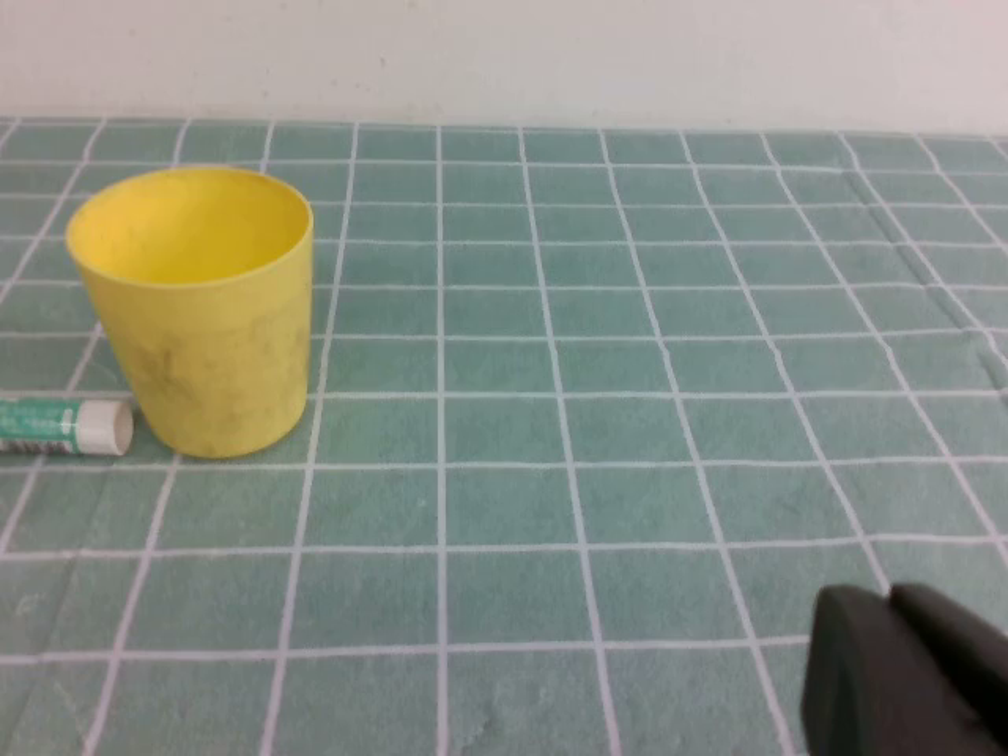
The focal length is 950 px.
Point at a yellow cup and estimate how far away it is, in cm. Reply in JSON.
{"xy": [199, 307], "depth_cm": 30.2}
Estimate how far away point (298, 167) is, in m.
0.541
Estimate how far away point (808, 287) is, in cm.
47.3
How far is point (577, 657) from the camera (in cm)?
30.0
